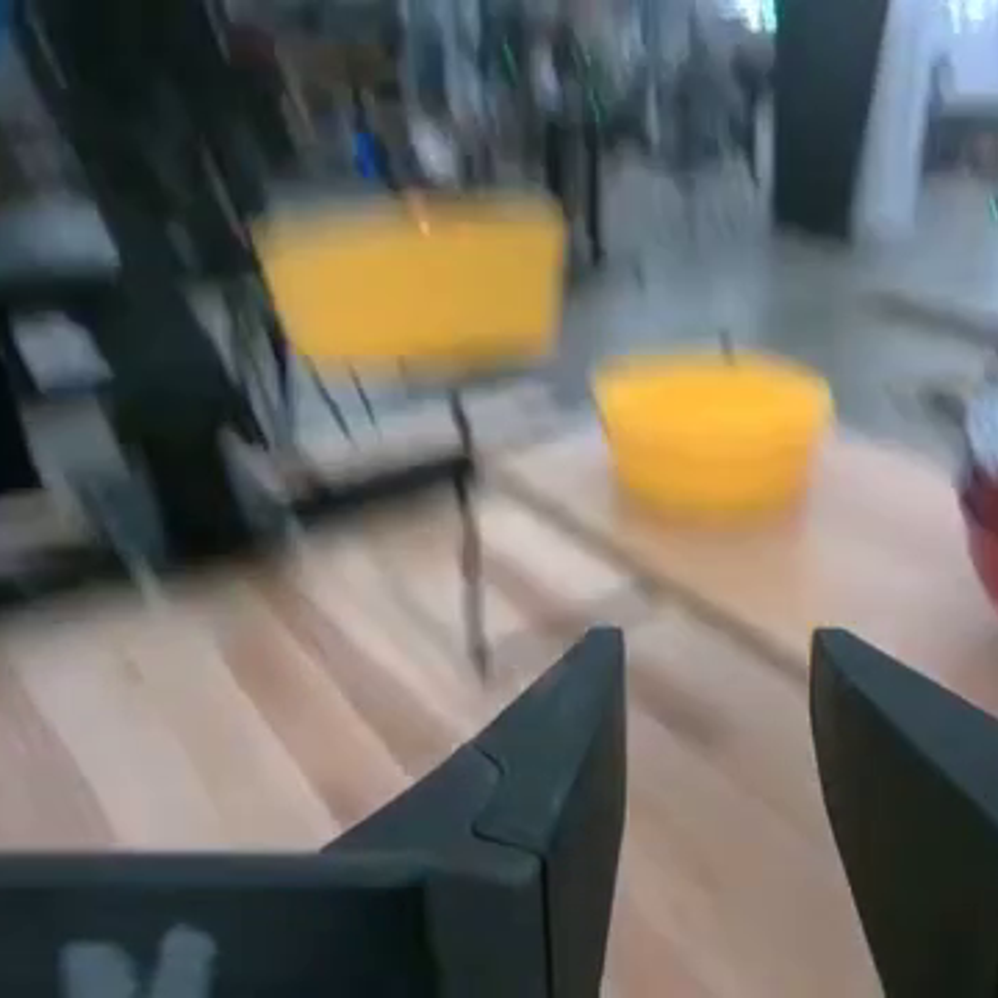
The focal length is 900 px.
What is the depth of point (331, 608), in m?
0.638
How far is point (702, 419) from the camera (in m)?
0.450
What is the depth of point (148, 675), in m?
0.566
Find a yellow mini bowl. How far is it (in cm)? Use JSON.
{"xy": [680, 461], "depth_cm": 41.1}
